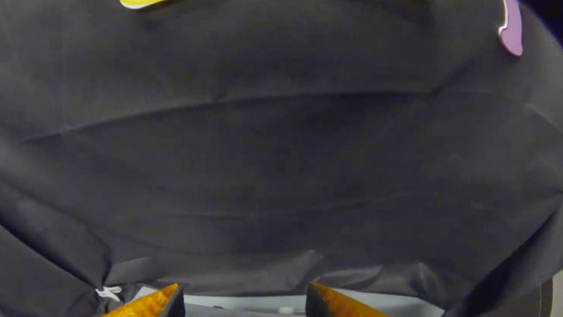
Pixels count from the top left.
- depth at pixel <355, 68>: 29.4 centimetres.
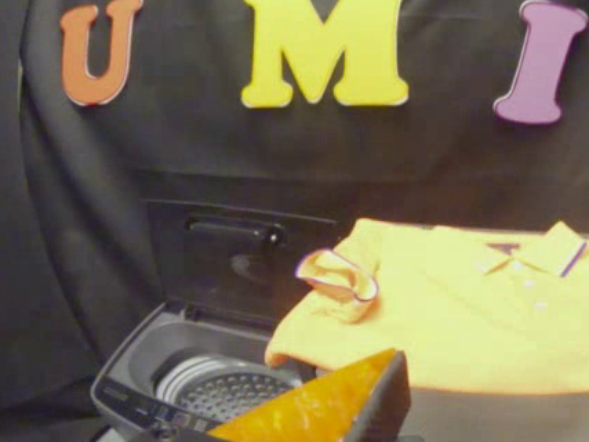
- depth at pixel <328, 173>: 96.2 centimetres.
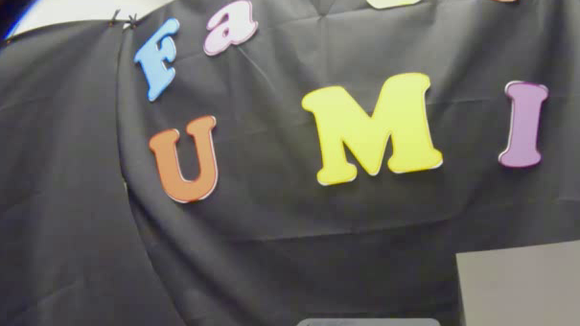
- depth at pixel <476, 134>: 72.4 centimetres.
